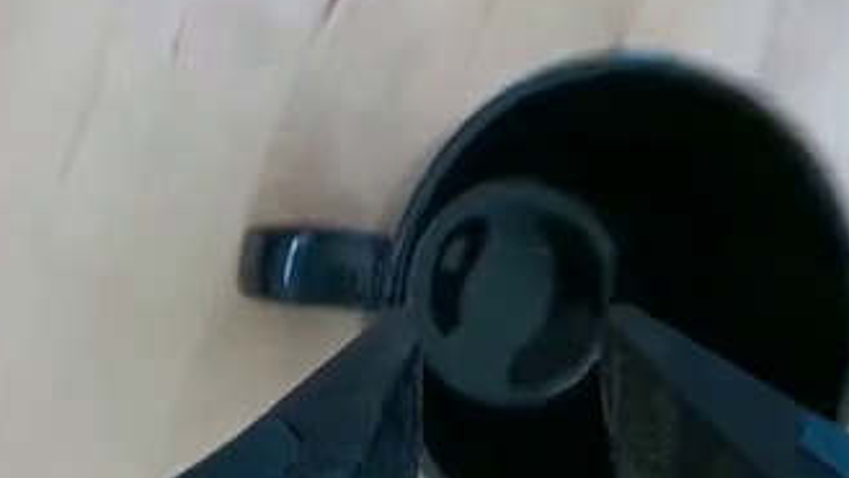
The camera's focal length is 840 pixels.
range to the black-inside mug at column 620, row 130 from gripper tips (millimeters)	119
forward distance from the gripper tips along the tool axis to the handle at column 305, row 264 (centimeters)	7
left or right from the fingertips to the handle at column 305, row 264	left
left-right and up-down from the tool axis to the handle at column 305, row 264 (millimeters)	38 left, 24 down
